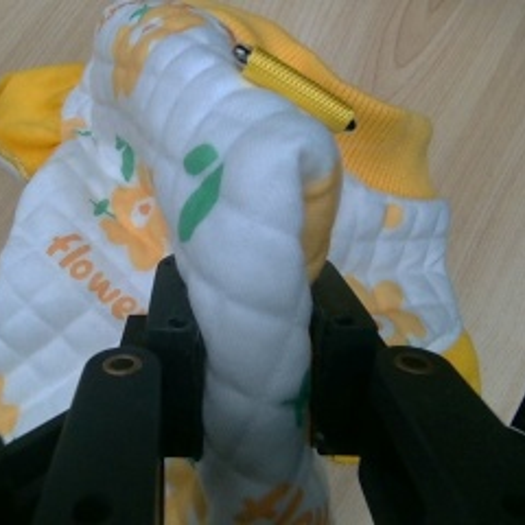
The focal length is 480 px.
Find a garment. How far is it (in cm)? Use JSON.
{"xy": [178, 193], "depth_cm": 8.3}
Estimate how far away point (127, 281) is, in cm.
12.3
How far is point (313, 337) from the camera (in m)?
0.08
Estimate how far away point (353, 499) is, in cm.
22.8
